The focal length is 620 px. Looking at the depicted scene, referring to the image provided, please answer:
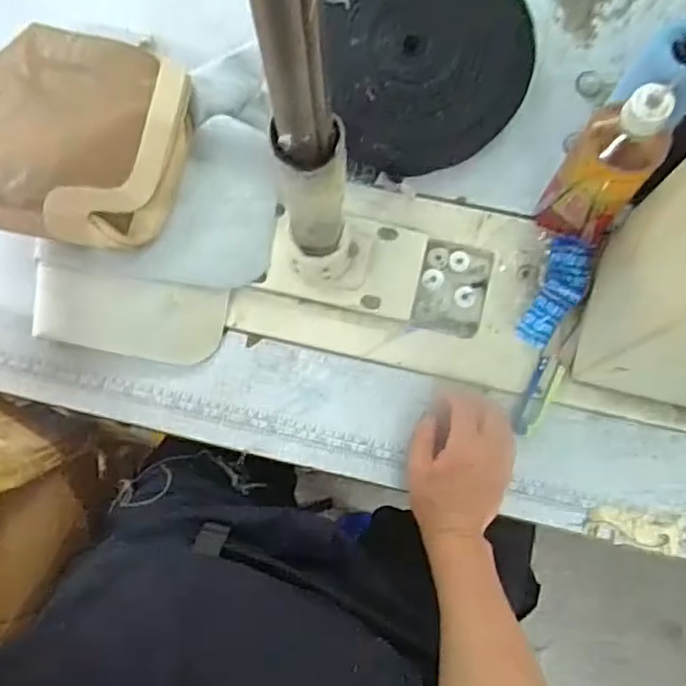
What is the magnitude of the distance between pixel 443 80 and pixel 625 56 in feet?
0.65

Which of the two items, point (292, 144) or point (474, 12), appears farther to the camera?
point (474, 12)

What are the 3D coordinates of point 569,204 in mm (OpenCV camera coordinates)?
(204, -122, 573)

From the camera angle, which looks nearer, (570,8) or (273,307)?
(273,307)

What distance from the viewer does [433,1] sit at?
660 mm

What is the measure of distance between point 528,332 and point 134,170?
15.84 inches

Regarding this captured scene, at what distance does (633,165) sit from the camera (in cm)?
49.4

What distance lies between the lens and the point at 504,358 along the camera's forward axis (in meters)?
0.61

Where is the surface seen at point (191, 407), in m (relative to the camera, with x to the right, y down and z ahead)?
(-0.152, 0.066, 0.612)

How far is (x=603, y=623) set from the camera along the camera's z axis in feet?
3.99

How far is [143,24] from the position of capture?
705 millimetres

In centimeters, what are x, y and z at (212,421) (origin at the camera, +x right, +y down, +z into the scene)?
(-13.0, 8.0, 60.9)

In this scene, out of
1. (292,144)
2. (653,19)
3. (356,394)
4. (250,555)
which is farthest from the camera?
(653,19)

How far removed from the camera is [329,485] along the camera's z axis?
1324 mm

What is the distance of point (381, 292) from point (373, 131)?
0.16 metres

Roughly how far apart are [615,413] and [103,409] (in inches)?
19.64

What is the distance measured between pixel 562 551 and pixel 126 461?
93.6 cm

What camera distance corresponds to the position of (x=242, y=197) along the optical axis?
2.065ft

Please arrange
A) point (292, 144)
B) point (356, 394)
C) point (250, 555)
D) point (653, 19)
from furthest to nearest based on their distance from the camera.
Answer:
point (653, 19) → point (356, 394) → point (250, 555) → point (292, 144)

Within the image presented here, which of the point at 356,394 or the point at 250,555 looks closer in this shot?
the point at 250,555

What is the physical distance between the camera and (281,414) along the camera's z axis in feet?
1.98

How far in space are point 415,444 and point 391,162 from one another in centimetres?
28.7

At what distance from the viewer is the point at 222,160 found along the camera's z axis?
635 mm
